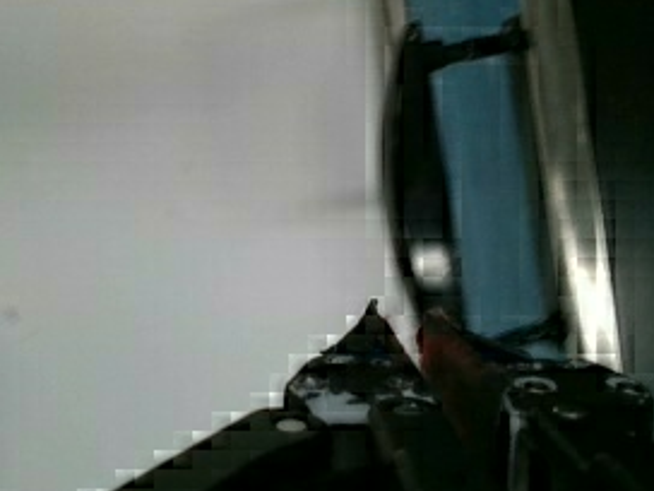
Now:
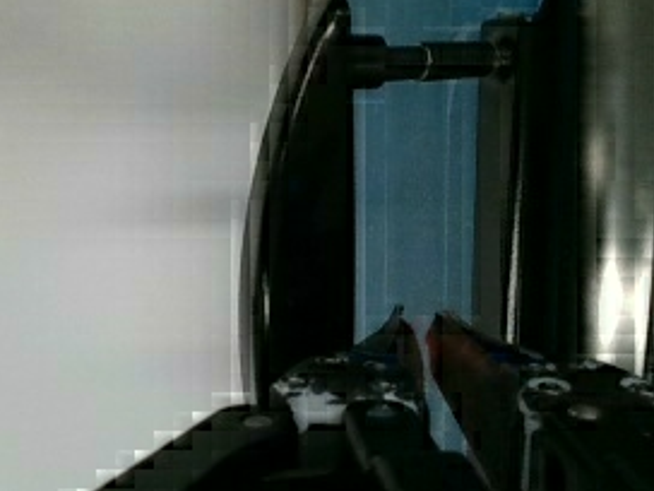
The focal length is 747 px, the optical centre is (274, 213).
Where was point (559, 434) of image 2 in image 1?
on the gripper
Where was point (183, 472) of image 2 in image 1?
on the gripper
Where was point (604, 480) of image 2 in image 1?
on the gripper
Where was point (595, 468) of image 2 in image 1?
on the gripper
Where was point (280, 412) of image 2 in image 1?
on the gripper
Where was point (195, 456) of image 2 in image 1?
on the gripper
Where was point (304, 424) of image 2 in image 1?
on the gripper
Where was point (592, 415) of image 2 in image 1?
on the gripper
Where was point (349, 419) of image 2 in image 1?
on the gripper
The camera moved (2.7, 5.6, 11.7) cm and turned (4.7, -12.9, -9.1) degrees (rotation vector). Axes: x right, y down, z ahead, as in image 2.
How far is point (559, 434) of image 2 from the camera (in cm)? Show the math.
Match in image 1: it moves with the camera, so can't triangulate
Depth by eye ≈ 11.3 cm
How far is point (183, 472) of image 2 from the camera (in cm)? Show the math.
Match in image 1: it moves with the camera, so can't triangulate
Depth by eye ≈ 10.4 cm
